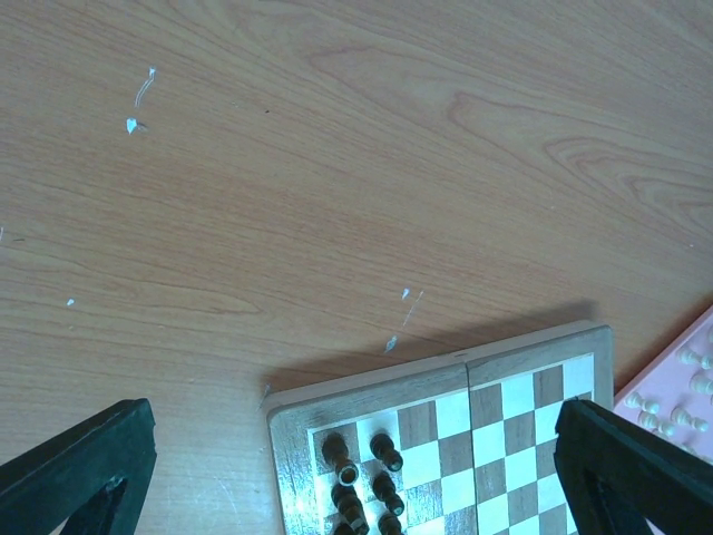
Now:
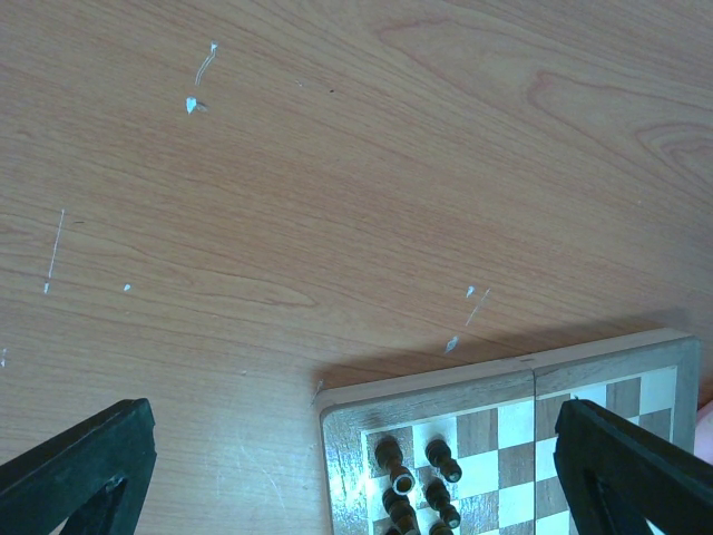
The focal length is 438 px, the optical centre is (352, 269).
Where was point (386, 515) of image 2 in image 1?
[335, 510]
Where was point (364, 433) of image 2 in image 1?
[311, 431]
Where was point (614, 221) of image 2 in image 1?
[531, 225]
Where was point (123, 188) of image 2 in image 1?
[64, 206]
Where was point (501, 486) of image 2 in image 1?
[443, 474]
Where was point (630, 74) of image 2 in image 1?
[535, 95]
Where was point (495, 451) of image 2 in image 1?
[435, 442]
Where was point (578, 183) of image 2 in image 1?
[498, 191]
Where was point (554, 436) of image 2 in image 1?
[489, 423]
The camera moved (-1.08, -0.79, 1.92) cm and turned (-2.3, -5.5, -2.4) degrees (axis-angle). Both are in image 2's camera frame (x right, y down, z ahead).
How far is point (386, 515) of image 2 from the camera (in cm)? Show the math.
Same point in image 1: (335, 510)
Lens distortion: small
Without the rotation = (335, 510) rotated by (2.3, 5.5, 2.4) degrees = (367, 488)
Disparity in y = 488 − 515 = -27 px
Pixels from centre = 488 − 269 = 219 px
Depth = (focal length × move down − pixels from centre × move ahead) / disparity = (438 × (-0.79) − 219 × 1.92) / (-27) = (-346.02 − 420.48) / (-27) = -766.5 / (-27) = 28.4 cm
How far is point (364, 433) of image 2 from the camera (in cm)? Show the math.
Same point in image 1: (311, 431)
Lens distortion: small
Without the rotation = (311, 431) rotated by (2.3, 5.5, 2.4) degrees = (347, 410)
Disparity in y = 410 − 433 = -23 px
Pixels from centre = 410 − 269 = 141 px
Depth = (focal length × move down − pixels from centre × move ahead) / disparity = (438 × (-0.79) − 141 × 1.92) / (-23) = (-346.02 − 270.72) / (-23) = -616.74 / (-23) = 26.8 cm
